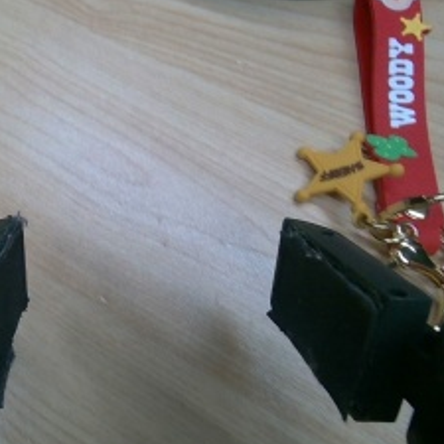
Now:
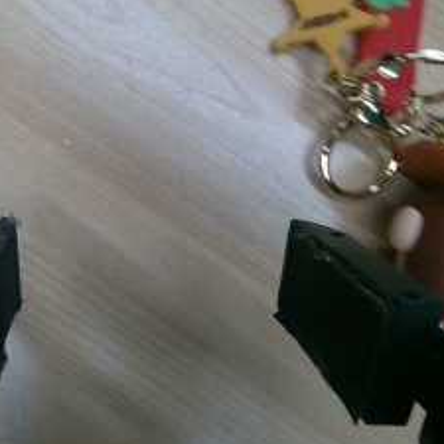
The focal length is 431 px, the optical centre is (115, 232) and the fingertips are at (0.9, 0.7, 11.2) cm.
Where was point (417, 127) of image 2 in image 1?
out of view
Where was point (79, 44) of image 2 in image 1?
[111, 206]
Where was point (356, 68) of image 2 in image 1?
[384, 211]
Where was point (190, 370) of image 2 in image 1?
out of view
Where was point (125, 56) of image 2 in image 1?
[155, 215]
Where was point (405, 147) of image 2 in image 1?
out of view
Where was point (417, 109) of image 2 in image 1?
out of view
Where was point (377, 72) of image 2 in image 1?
[406, 214]
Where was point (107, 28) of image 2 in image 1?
[136, 191]
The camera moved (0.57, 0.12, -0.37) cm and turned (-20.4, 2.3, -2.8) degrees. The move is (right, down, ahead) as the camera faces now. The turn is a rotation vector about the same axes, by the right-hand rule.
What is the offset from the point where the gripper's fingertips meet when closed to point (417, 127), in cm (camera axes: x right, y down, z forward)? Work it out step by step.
Same point in image 1: out of view, so can't triangulate
Depth by eye ≈ 12.2 cm
Right of the camera = (x - centre x) * depth / focal length = (417 - 115) * 12.2 / 431 = 8.5 cm
Down from the camera = (y - centre y) * depth / focal length = (127 - 232) * 12.2 / 431 = -3.0 cm
From the fingertips = (right, down, depth) - fingertips = (8.5, -3.0, 12.2) - (0.9, 0.7, 11.2) = (7.6, -3.7, 1.0) cm
Between the fingers? no
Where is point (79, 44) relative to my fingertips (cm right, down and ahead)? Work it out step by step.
Same point in image 1: (111, 206)
Lens distortion: small
Corrected for the turn = (111, 206) rotated by (20.4, -2.3, 2.8) degrees = (98, 41)
Disparity in x = 98 - 79 = 19 px
Pixels from centre = 98 - 115 = -17 px
Depth = (focal length * move right - pixels from centre * move ahead) / disparity = (431 * 0.57 - (-17) * (-0.37)) / 19 = (245.67 - 6.29) / 19 = 239.38 / 19 = 12.6 cm
Right of the camera = (x - centre x) * depth / focal length = (79 - 115) * 12.6 / 431 = -1.1 cm
Down from the camera = (y - centre y) * depth / focal length = (44 - 232) * 12.6 / 431 = -5.5 cm
From the fingertips = (right, down, depth) - fingertips = (-1.1, -5.5, 12.6) - (0.9, 0.7, 11.2) = (-2.0, -6.2, 1.4) cm
Between the fingers? no
